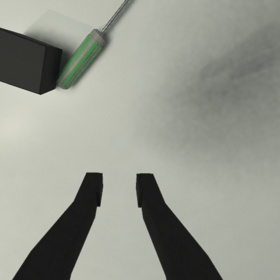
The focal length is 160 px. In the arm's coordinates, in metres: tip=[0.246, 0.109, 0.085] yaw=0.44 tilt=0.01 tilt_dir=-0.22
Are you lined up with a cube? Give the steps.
Cube: pixel (25, 62)
Going straight down, the gripper lands at: (119, 118)
Offset right in the picture ≈ -0.093 m
Offset up in the picture ≈ 0.074 m
Picture right, in the arm's axes = (cos(yaw), sin(yaw)) = (cos(0.44), sin(0.44)) = (0.905, 0.426)
Picture up, in the arm's axes = (-sin(yaw), cos(yaw)) = (-0.426, 0.905)
Move = offset right * picture right + offset up * picture up = -0.093 * (0.905, 0.426) + 0.074 * (-0.426, 0.905) = (-0.116, 0.027) m
Goal = tip + move = (0.246, 0.109) + (-0.116, 0.027) = (0.130, 0.136) m
Length of the move = sqrt((-0.116)^2 + 0.027^2) = 0.119 m
Lined up (within 0.02 m)? 0.119 >= 0.02, so no
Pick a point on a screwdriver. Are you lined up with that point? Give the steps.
Screwdriver: pixel (85, 54)
Going straight down, the gripper lands at: (119, 118)
Offset right in the picture ≈ -0.039 m
Offset up in the picture ≈ 0.082 m
Picture right, in the arm's axes = (cos(yaw), sin(yaw)) = (cos(0.44), sin(0.44)) = (0.905, 0.426)
Picture up, in the arm's axes = (-sin(yaw), cos(yaw)) = (-0.426, 0.905)
Move = offset right * picture right + offset up * picture up = -0.039 * (0.905, 0.426) + 0.082 * (-0.426, 0.905) = (-0.070, 0.058) m
Goal = tip + move = (0.246, 0.109) + (-0.070, 0.058) = (0.176, 0.167) m
Length of the move = sqrt((-0.070)^2 + 0.058^2) = 0.091 m
Lined up (within 0.02 m)? 0.091 >= 0.02, so no
